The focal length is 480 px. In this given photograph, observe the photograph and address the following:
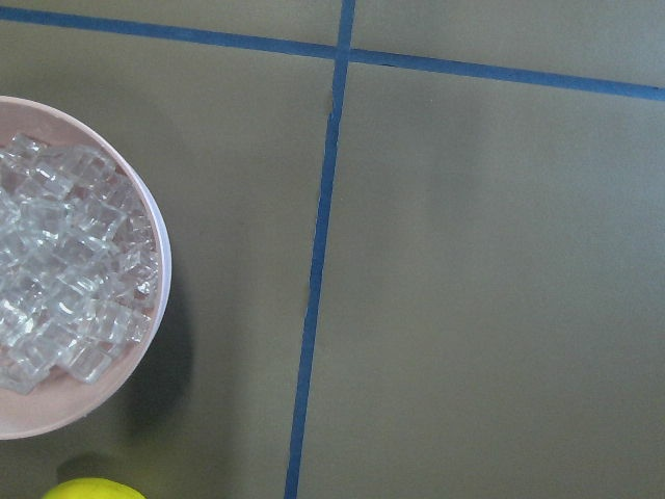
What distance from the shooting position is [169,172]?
0.373 metres

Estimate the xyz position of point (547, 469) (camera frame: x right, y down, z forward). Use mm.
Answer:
(173, 179, 388)

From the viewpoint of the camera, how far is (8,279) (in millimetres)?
316

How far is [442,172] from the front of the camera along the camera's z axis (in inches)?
14.83

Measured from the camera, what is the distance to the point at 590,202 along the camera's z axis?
38.0cm

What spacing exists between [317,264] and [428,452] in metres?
0.176

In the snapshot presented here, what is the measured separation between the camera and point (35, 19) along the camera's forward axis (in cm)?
36.7

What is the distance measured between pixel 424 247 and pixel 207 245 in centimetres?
17.1

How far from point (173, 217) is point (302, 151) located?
11.4 cm

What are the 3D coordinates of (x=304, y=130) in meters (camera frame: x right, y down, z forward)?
(-0.022, -0.091, 0.374)

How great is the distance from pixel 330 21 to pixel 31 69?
0.233m

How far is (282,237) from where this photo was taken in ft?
1.237

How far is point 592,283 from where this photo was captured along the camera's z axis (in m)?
0.383

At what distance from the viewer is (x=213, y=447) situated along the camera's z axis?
0.383 m

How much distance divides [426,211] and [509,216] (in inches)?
2.60

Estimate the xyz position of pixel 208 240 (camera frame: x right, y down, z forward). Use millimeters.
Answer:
(-98, -6, 376)

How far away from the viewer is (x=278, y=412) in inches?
15.08

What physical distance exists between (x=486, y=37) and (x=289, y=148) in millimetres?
176
